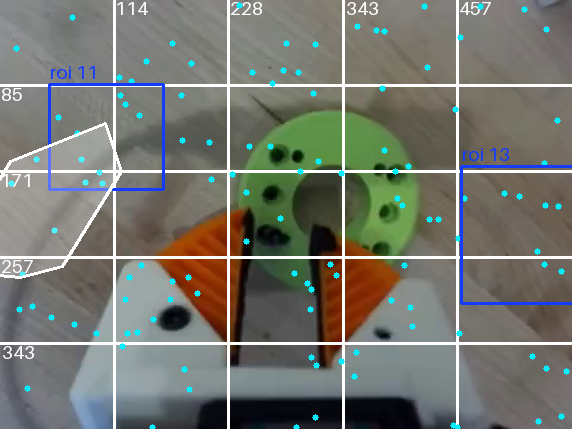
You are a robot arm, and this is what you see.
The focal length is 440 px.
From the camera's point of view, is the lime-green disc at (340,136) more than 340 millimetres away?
no

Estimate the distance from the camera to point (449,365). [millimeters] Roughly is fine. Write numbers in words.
one hundred twenty-two millimetres

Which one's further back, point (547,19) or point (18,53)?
point (547,19)

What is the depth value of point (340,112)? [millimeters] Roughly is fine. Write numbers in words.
two hundred four millimetres

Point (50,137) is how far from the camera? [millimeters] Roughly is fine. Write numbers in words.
two hundred five millimetres

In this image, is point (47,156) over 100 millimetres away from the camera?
yes

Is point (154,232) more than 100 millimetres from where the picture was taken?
yes

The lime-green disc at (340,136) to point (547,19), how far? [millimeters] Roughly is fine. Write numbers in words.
one hundred thirty millimetres

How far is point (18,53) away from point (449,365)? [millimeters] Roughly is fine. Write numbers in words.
two hundred twenty millimetres

